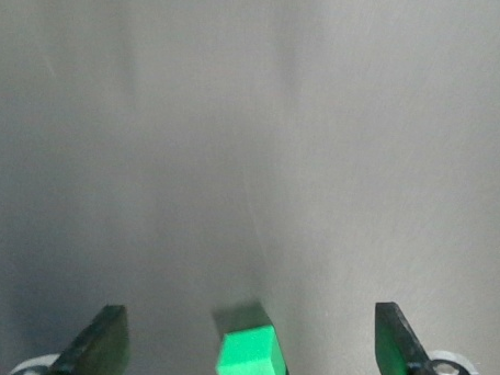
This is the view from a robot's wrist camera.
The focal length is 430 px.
With depth held fixed, what translation aligns the gripper with the green cube at (251,372)? (in cm) No need to be exact.
Left: 1 cm, down: 7 cm.
Robot, how far forward along the gripper's axis is the green cube at (251,372) from your fingertips? (in cm) No need to be exact.
9 cm.
